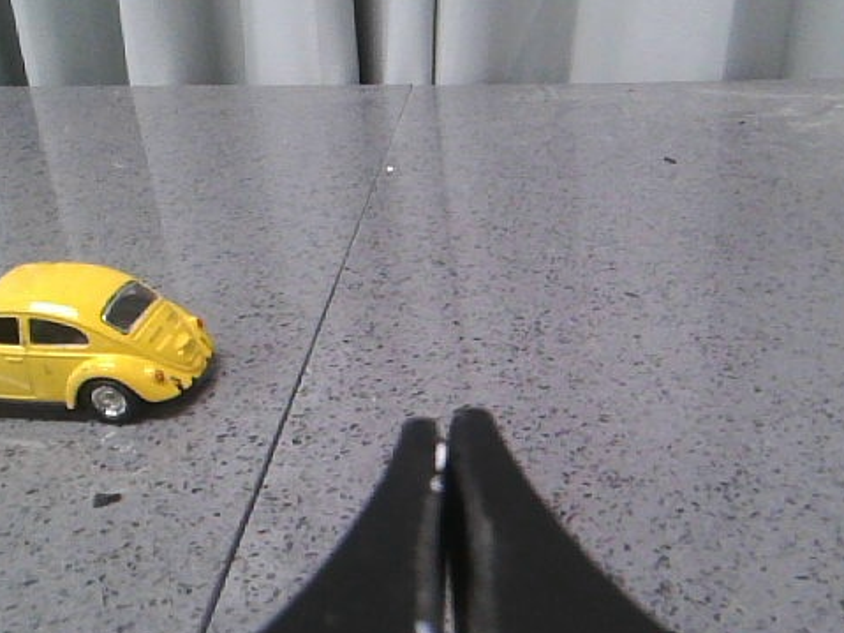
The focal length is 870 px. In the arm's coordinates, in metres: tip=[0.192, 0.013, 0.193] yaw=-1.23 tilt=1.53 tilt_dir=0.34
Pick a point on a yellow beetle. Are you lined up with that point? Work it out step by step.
Yellow beetle: pixel (80, 334)
Going straight down, the gripper lands: below the picture
Error right in the picture: about -0.122 m
Error up in the picture: about 0.146 m
Picture right, in the arm's axes = (cos(yaw), sin(yaw)) = (cos(-1.23), sin(-1.23)) = (0.334, -0.942)
Picture up, in the arm's axes = (-sin(yaw), cos(yaw)) = (0.942, 0.334)
Move = error right * picture right + error up * picture up = -0.122 * (0.334, -0.942) + 0.146 * (0.942, 0.334) = (0.097, 0.164) m
Target = tip + move = (0.192, 0.013) + (0.097, 0.164) = (0.289, 0.177) m
Distance to move = sqrt(0.097^2 + 0.164^2) = 0.191 m
Lined up (within 0.02 m)? 0.191 >= 0.02, so no
